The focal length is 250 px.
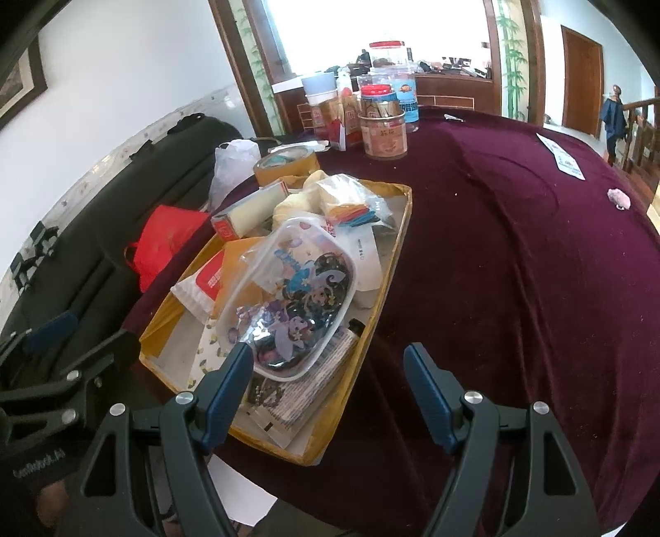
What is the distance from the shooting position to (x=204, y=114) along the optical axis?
3.843ft

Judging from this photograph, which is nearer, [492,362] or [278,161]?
[492,362]

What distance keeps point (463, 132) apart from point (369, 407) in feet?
1.919

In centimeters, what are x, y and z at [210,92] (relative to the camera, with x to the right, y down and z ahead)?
(-78.3, -123.0, 121.8)

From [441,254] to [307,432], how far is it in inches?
8.00

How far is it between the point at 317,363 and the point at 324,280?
5.6 cm

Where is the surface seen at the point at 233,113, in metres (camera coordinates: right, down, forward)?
(-0.690, -1.188, 1.460)

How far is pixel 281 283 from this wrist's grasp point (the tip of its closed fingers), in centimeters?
4.8

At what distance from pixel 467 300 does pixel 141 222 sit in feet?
3.913

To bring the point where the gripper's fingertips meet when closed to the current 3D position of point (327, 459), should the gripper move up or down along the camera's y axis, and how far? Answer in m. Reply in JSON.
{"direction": "down", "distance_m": 0.088}

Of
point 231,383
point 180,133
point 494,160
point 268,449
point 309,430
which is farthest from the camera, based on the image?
point 180,133

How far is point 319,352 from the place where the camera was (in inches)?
6.13

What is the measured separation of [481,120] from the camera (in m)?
0.493

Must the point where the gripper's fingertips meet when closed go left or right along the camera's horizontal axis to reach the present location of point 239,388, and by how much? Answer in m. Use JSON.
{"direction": "left", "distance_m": 0.038}

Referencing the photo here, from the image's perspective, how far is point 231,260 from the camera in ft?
0.636

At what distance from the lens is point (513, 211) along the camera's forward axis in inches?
10.19

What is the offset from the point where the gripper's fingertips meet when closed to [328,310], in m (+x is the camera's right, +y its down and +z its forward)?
(-0.001, -0.016, 0.031)

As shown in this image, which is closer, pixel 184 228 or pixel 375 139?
pixel 375 139

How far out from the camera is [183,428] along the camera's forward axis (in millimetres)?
56

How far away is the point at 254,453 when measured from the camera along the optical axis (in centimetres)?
15.2

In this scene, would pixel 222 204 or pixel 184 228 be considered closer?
pixel 222 204

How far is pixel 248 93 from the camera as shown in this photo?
1284 millimetres

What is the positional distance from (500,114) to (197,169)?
154.9 centimetres

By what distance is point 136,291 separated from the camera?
0.805 m

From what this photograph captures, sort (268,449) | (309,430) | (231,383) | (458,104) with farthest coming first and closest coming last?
(458,104)
(309,430)
(268,449)
(231,383)

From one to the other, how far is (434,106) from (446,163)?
379 millimetres

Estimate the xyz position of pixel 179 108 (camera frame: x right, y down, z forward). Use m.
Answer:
(-0.903, -1.026, 1.083)
